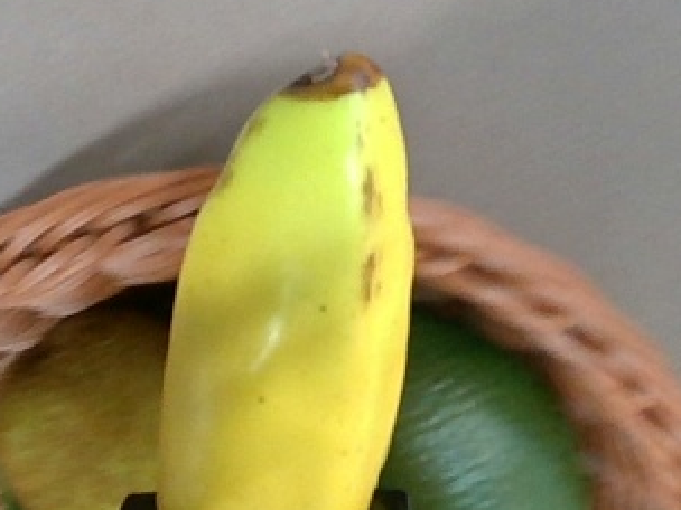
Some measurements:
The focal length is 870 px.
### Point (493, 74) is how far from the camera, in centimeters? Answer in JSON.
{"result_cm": 23.6}

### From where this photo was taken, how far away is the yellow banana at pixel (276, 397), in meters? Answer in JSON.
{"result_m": 0.134}

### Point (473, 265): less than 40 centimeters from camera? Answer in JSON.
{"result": true}

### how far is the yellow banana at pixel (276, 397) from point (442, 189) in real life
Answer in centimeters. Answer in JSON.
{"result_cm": 12.4}

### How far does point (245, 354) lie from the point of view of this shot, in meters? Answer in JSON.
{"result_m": 0.134}

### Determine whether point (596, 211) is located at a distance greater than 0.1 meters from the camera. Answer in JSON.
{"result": true}

